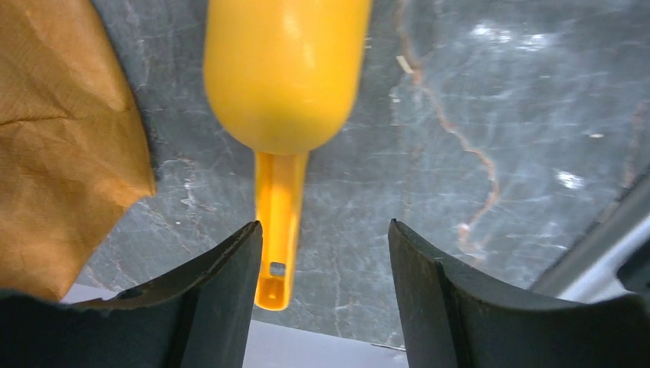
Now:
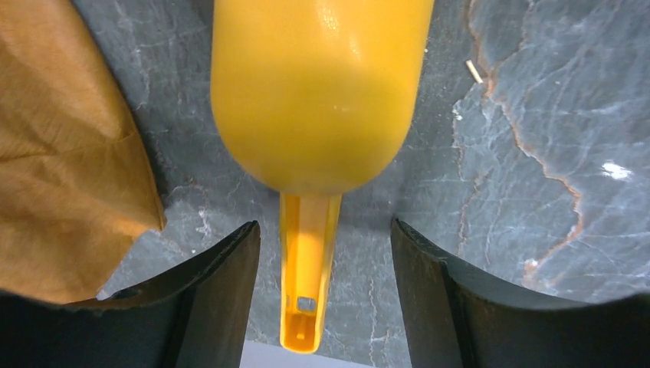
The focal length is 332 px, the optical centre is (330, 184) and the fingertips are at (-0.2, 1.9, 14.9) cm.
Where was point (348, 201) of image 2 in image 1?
[312, 172]
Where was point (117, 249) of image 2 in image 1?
[110, 216]
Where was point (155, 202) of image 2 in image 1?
[148, 170]
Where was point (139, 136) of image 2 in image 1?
[138, 113]
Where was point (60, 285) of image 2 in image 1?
[64, 237]
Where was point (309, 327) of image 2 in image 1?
[280, 289]
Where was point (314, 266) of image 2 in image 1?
[284, 229]
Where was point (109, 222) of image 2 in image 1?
[106, 190]
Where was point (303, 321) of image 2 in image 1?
[275, 285]
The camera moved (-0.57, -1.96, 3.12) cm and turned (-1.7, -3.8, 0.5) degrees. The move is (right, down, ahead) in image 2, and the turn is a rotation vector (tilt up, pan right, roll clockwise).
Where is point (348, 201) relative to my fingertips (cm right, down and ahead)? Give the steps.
Match in image 1: (312, 172)
Lens distortion: small
Without the rotation = (312, 172) rotated by (1.7, 3.8, -0.5) degrees = (334, 162)
Parallax in y = 162 - 201 = -39 px
Pixels from centre = 162 - 184 = -22 px
Depth = (focal length × move down - pixels from centre × move ahead) / parallax = (332 × (-1.96) - (-22) × 3.12) / (-39) = (-650.72 - (-68.64)) / (-39) = -582.08 / (-39) = 14.9 cm
Right of the camera = (x - centre x) × depth / focal length = (348 - 330) × 14.9 / 332 = 0.8 cm
Down from the camera = (y - centre y) × depth / focal length = (201 - 184) × 14.9 / 332 = 0.8 cm
From the fingertips = (right, down, depth) - fingertips = (0.8, 0.8, 14.9) - (-0.2, 1.9, 14.9) = (1.0, -1.1, 0.0) cm
Between the fingers? maybe
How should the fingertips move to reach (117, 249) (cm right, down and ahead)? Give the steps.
Match in image 1: (110, 216)
Lens distortion: small
Without the rotation = (110, 216) rotated by (1.7, 3.8, -0.5) degrees = (141, 207)
Parallax in y = 207 - 249 = -42 px
Pixels from centre = 207 - 184 = 23 px
Depth = (focal length × move down - pixels from centre × move ahead) / parallax = (332 × (-1.96) - 23 × 3.12) / (-42) = (-650.72 - 71.76) / (-42) = -722.48 / (-42) = 17.2 cm
Right of the camera = (x - centre x) × depth / focal length = (117 - 330) × 17.2 / 332 = -11.0 cm
Down from the camera = (y - centre y) × depth / focal length = (249 - 184) × 17.2 / 332 = 3.4 cm
From the fingertips = (right, down, depth) - fingertips = (-11.0, 3.4, 17.2) - (-0.2, 1.9, 14.9) = (-10.8, 1.5, 2.3) cm
Between the fingers? no
